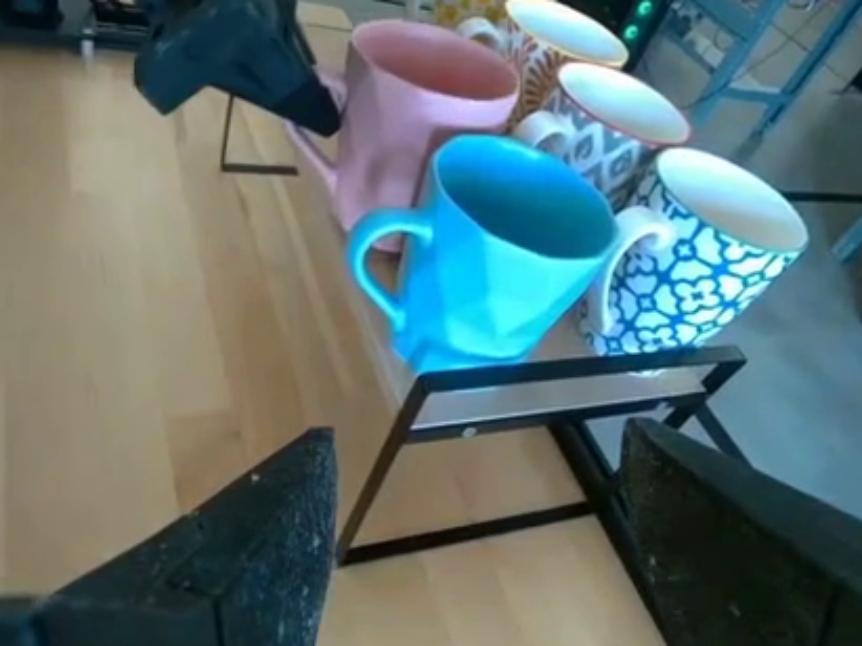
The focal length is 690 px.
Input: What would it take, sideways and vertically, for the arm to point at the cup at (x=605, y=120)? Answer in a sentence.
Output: Jog 9.5 centimeters to the right and 4.3 centimeters up.
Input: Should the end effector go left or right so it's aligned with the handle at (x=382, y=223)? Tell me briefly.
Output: Left, no doubt.
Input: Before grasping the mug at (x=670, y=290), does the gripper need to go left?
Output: no
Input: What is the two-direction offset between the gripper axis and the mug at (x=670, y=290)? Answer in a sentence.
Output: Aligning the claw with the mug at (x=670, y=290) in the tool frame takes 12.3 centimeters to the right and 3.6 centimeters down.
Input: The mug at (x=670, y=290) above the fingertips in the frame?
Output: Yes.
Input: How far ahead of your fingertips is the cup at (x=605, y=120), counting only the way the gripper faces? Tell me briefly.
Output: Estimated 28.0 centimeters.
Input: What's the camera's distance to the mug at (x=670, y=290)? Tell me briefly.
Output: Estimated at 33.9 centimeters.
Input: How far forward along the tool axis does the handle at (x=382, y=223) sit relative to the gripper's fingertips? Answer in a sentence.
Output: It's 18.4 centimeters.
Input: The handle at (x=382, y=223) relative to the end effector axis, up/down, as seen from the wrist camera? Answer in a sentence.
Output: Nudge it 0.6 centimeters up.
